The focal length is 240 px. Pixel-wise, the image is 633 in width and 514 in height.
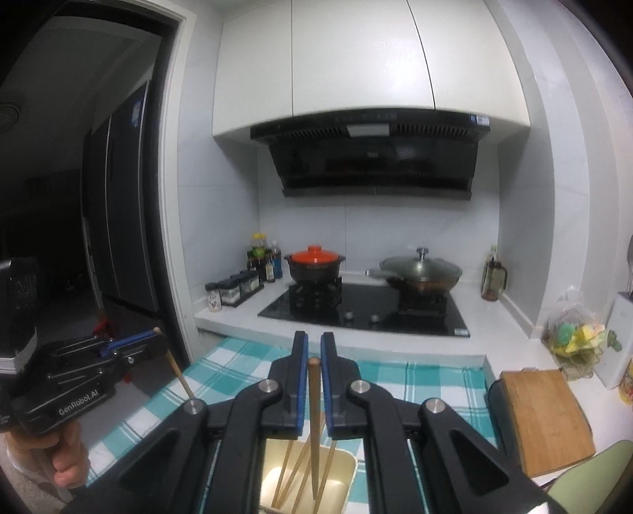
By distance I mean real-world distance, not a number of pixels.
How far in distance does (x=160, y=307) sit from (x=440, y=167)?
1.245 metres

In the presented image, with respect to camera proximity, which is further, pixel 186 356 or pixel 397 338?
pixel 186 356

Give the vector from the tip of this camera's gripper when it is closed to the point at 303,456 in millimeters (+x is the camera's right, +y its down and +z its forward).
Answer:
(-14, 233, 156)

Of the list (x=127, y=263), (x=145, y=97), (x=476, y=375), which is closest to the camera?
(x=476, y=375)

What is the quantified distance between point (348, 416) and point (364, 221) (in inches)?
44.27

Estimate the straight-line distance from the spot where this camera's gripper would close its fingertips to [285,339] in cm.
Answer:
64.0

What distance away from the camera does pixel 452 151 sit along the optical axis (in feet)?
2.432

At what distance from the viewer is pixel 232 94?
76.9cm

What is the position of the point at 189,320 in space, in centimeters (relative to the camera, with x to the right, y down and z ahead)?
(-47.4, 18.2, 84.1)

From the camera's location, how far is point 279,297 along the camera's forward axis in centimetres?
101.7

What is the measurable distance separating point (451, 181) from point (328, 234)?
25.43 inches

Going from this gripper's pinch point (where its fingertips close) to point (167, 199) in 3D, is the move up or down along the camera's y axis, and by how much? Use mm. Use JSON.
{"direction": "up", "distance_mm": 289}

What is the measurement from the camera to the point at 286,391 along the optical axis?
0.254ft

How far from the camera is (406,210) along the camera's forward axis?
1046 mm

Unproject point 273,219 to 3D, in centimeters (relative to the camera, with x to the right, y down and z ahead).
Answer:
(-20.9, -29.0, 127.6)

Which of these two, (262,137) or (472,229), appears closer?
(262,137)

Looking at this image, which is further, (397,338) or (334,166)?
(334,166)

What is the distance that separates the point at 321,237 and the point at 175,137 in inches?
32.52

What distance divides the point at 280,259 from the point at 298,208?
0.283 m

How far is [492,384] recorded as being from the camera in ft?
1.404

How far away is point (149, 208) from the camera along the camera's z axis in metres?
0.712

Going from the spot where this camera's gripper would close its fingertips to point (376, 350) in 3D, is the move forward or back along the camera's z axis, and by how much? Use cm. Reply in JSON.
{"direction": "forward", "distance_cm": 51.7}

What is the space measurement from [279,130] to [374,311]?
0.754 m

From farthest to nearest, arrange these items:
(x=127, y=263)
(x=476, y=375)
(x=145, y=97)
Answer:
(x=127, y=263), (x=145, y=97), (x=476, y=375)

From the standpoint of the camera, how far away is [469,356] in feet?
1.825

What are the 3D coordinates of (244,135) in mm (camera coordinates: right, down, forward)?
(-294, -601, 907)

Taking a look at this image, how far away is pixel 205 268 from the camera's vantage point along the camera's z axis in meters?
0.921
